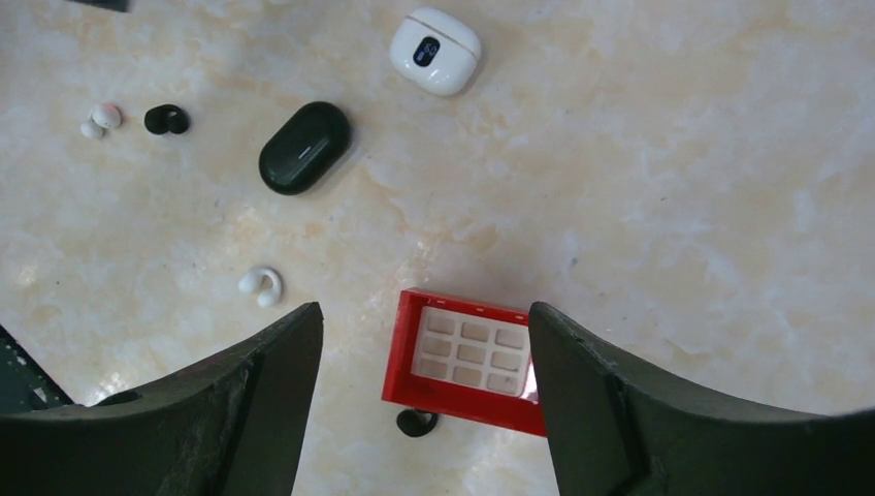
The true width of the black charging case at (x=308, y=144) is 0.04 m.
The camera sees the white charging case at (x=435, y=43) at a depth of 0.27 m.
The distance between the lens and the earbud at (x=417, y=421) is 0.28 m.
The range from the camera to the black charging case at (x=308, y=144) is 0.27 m.
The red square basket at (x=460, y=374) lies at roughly 0.28 m from the camera.
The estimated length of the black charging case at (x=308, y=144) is 0.07 m.
